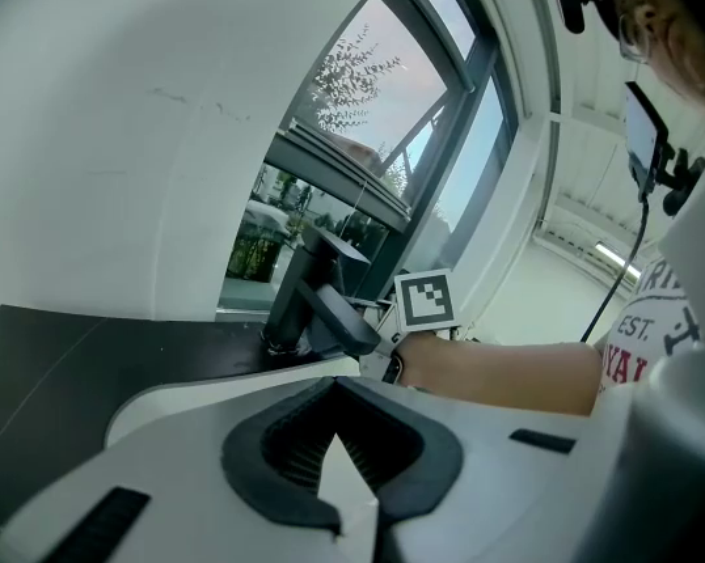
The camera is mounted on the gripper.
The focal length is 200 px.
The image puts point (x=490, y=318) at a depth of 3292 mm.
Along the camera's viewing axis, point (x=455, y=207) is 1334 mm out.
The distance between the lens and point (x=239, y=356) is 224 mm.
